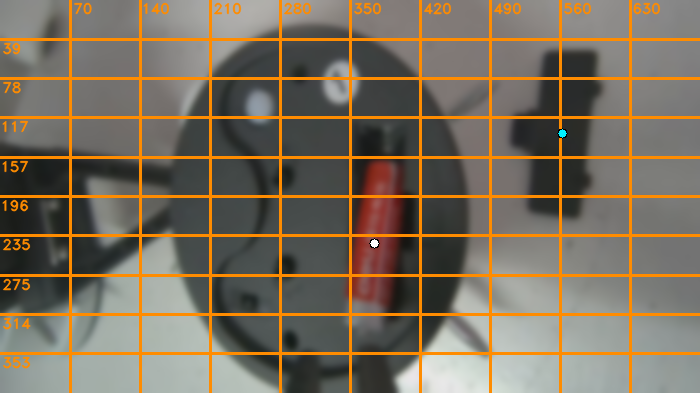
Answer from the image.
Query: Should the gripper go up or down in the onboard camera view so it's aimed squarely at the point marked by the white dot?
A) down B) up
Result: B
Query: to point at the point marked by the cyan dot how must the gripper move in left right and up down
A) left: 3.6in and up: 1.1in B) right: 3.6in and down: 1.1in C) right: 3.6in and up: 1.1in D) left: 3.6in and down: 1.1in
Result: C
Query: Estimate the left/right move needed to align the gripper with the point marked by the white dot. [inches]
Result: Right: 0.7in.
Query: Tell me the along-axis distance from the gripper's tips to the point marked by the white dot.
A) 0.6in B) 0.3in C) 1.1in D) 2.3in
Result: C
